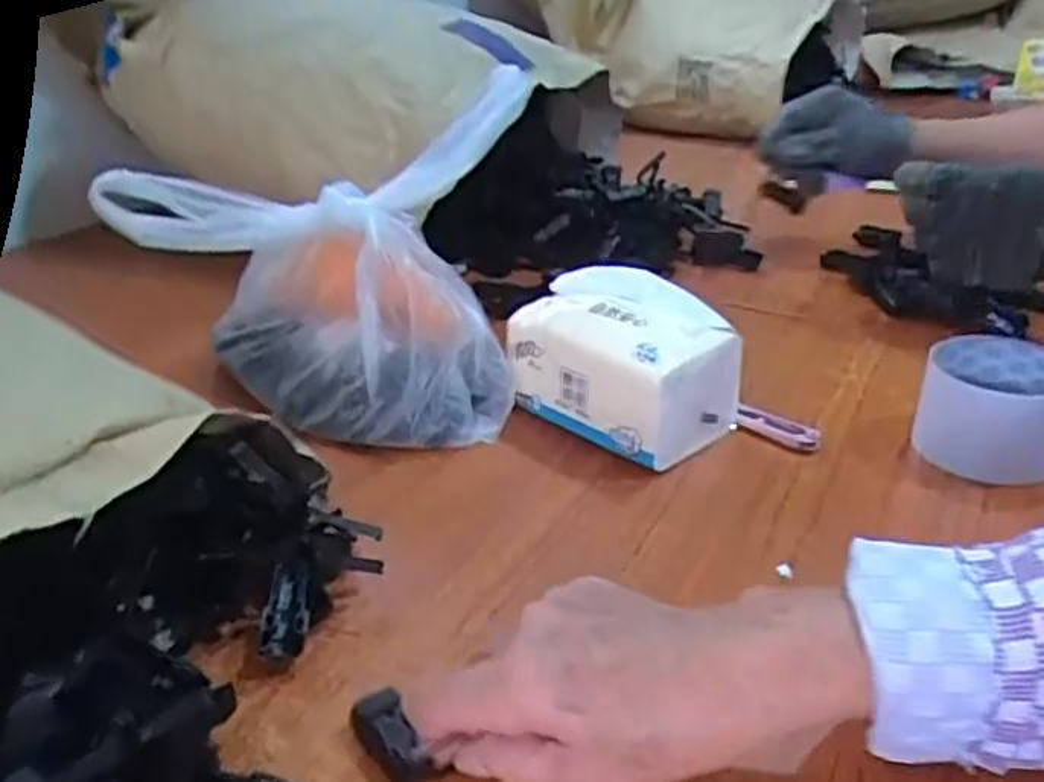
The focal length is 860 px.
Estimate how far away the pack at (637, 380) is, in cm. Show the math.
Edges: (506, 355), (742, 355)
True span ≈ 15.9 cm
Apparent span = 742 − 506 = 236 px
Depth = focal length × true span ÷ apparent span = 860 × 15.9 ÷ 236 = 57.9 cm
